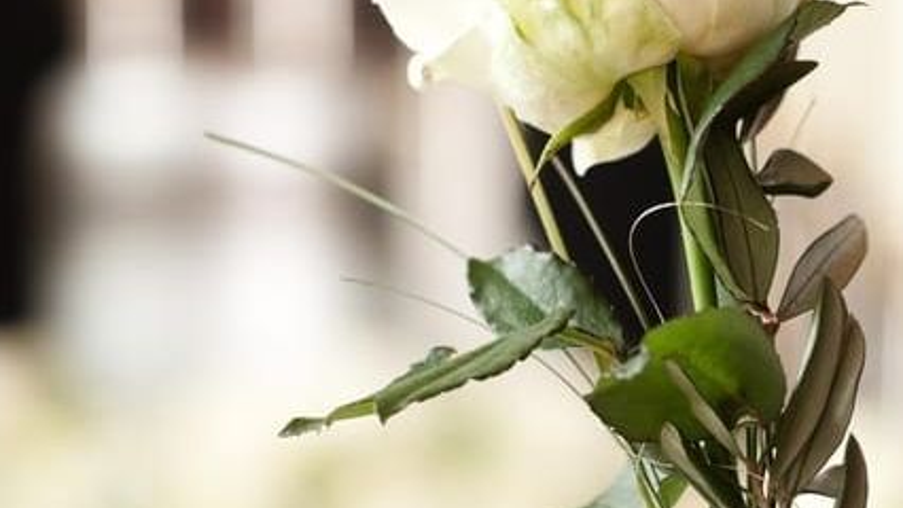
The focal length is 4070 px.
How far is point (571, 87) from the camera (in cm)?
78.6
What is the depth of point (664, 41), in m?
0.780
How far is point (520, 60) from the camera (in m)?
0.783
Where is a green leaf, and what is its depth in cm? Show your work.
Pixel: (437, 375)
Edge pixels: (285, 437), (567, 324)
Span in the image = √((567 − 285)² + (437 − 324)²) = 304 px
Real span ≈ 5.7 cm
Depth = focal length × real span / span in the image = 4070 × 5.7 / 304 = 76.3 cm
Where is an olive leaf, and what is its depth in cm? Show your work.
Pixel: (821, 392)
Edge pixels: (791, 485), (842, 293)
Span in the image = √((842 − 791)² + (485 − 293)²) = 199 px
Real span ≈ 3.8 cm
Depth = focal length × real span / span in the image = 4070 × 3.8 / 199 = 77.7 cm
